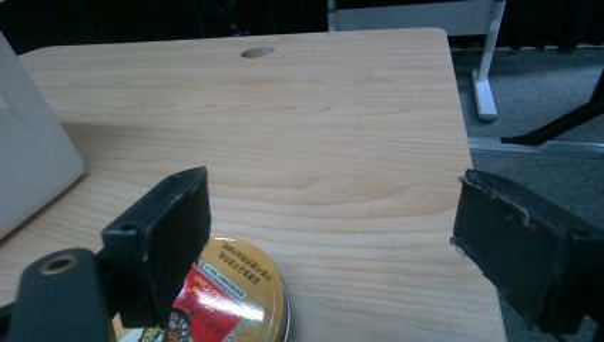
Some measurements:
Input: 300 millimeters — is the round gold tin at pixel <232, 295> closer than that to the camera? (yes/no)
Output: Yes.
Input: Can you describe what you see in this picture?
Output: My dark gripper jaws are over a light wood-grain table, with a round gold-lidded tin near the left jaw and a pale object at the left edge.
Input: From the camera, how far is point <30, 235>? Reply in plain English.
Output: Roughly 193 millimeters.
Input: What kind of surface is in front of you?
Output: A light wood-grain tabletop
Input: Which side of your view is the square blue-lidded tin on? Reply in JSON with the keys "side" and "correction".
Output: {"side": "left", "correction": "The tin is round and its lid is gold with a red label, not square and blue."}
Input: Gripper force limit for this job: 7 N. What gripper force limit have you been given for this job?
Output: My gripper force limit for this job is 7 N.
